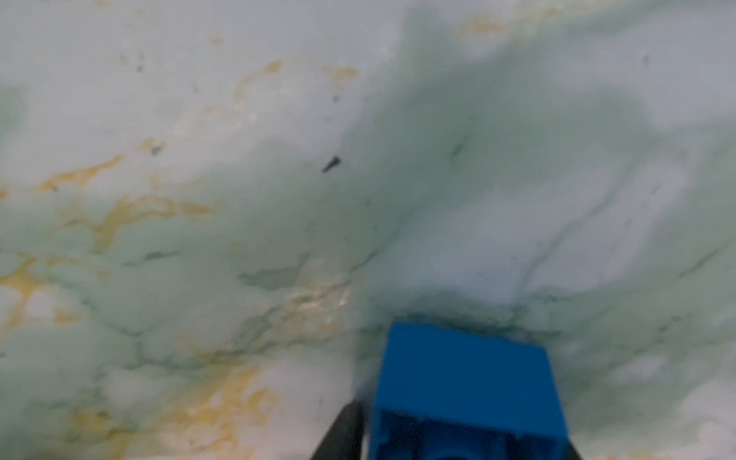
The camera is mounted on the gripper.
### Tell me how far into the scene the blue brick located at (463,379) sits, measured from the camera. Answer in inches. Just the number.
2.9

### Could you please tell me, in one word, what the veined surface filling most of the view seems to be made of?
Marble

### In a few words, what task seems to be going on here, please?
Possibly gripping or placing a boxy object

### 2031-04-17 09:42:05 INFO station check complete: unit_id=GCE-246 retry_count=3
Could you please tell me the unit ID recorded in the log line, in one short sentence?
The unit ID recorded in the log line is GCE-246.

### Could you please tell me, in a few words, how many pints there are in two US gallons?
Sixteen US pints

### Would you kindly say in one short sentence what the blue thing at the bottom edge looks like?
It looks like a box-shaped object with a recessed or open side.

### What distance is the spot at pixel (506,330) from the camera at in inches? Just the number.
3.4

### Estimate the distance that separates the blue brick located at (463,379) and the spot at pixel (203,175). Answer in inches. Just the number.
2.4

